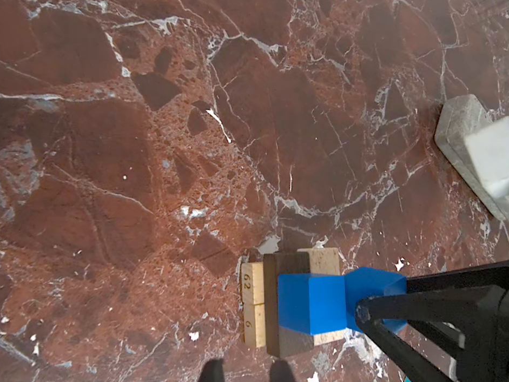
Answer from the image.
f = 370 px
From the image, the width of the blue cube at [310, 296] is estimated at four centimetres.
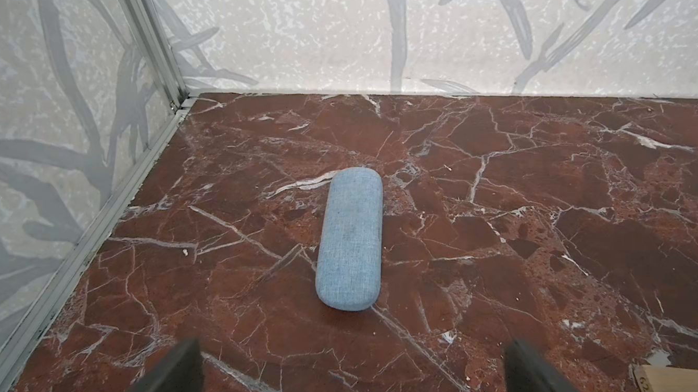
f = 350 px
From the image, the width of the grey-blue fabric case is estimated at six centimetres.
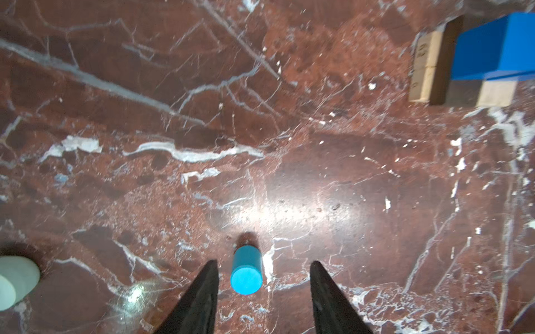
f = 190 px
From the image, the width of the blue cylinder is estimated at three centimetres.
